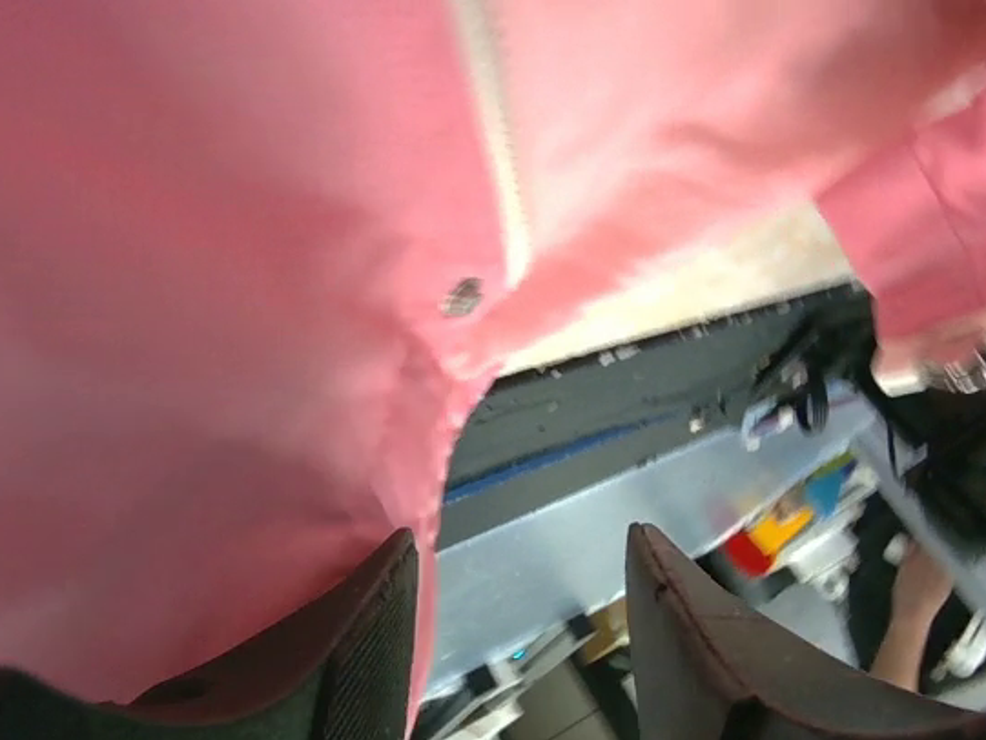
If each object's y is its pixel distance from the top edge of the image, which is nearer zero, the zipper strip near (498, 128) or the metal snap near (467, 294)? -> the zipper strip
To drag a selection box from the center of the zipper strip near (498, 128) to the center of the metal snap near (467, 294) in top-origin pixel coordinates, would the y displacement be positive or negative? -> positive
